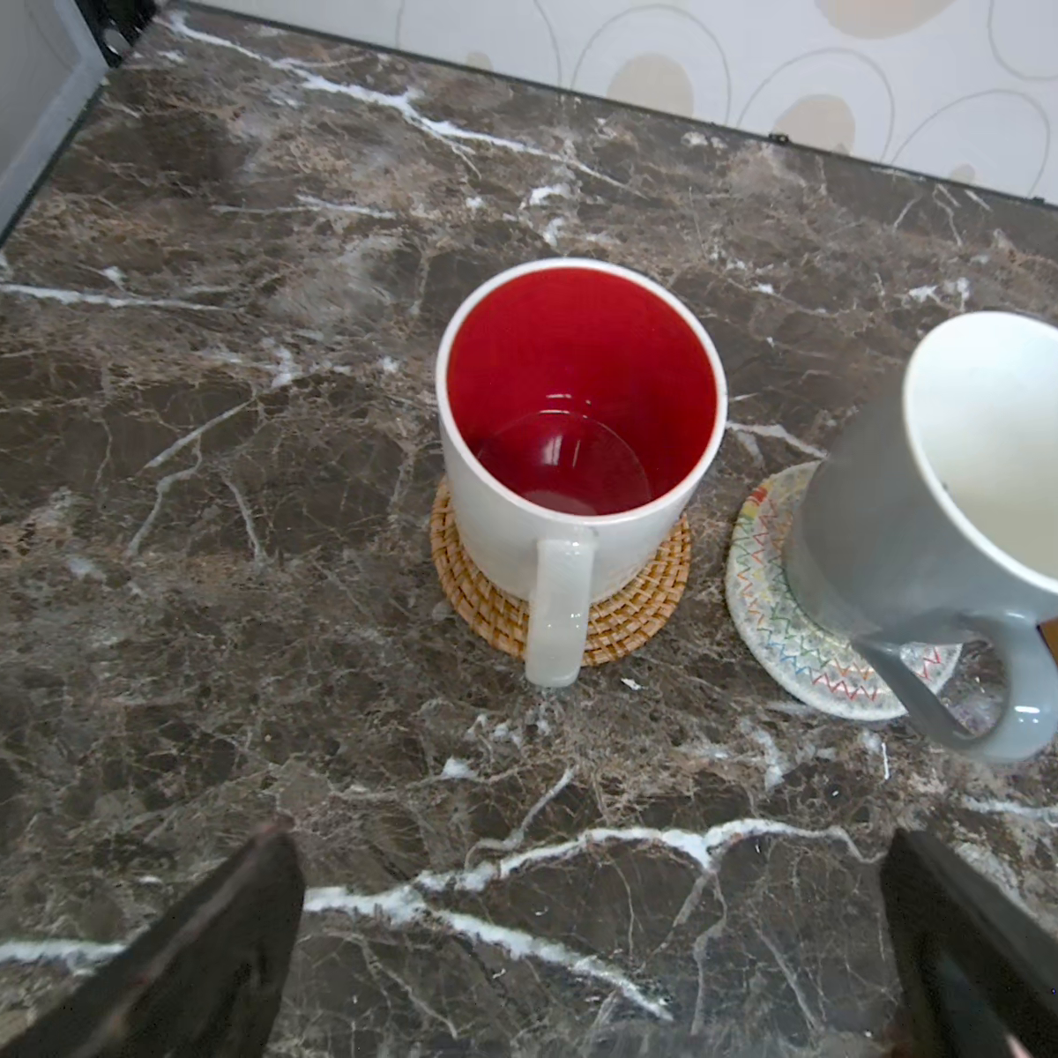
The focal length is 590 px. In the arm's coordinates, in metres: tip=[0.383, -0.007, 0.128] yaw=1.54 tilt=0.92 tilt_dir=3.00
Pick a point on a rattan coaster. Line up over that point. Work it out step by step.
Rattan coaster: pixel (634, 611)
Where the gripper would land: (536, 855)
Offset right in the image ≈ 0.035 m
Offset up in the image ≈ 0.080 m
Image right, in the arm's axes = (cos(yaw), sin(yaw)) = (cos(1.54), sin(1.54)) = (0.031, 1.000)
Image up, in the arm's axes = (-sin(yaw), cos(yaw)) = (-1.000, 0.031)
Move = offset right · image right + offset up · image up = 0.035 · (0.031, 1.000) + 0.080 · (-1.000, 0.031) = (-0.079, 0.037) m
Target = tip + move = (0.383, -0.007) + (-0.079, 0.037) = (0.304, 0.030) m
Length of the move = √((-0.079)² + 0.037²) = 0.087 m
Lined up already (within 0.02 m)? 0.087 ≥ 0.02, so no
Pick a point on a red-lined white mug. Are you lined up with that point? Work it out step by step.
Red-lined white mug: pixel (581, 380)
Where the gripper would land: (536, 855)
Offset right in the image ≈ 0.008 m
Offset up in the image ≈ 0.150 m
Image right, in the arm's axes = (cos(yaw), sin(yaw)) = (cos(1.54), sin(1.54)) = (0.031, 1.000)
Image up, in the arm's axes = (-sin(yaw), cos(yaw)) = (-1.000, 0.031)
Move = offset right · image right + offset up · image up = 0.008 · (0.031, 1.000) + 0.150 · (-1.000, 0.031) = (-0.150, 0.013) m
Target = tip + move = (0.383, -0.007) + (-0.150, 0.013) = (0.233, 0.006) m
Length of the move = √((-0.150)² + 0.013²) = 0.151 m
Lined up (within 0.02 m)? 0.151 ≥ 0.02, so no
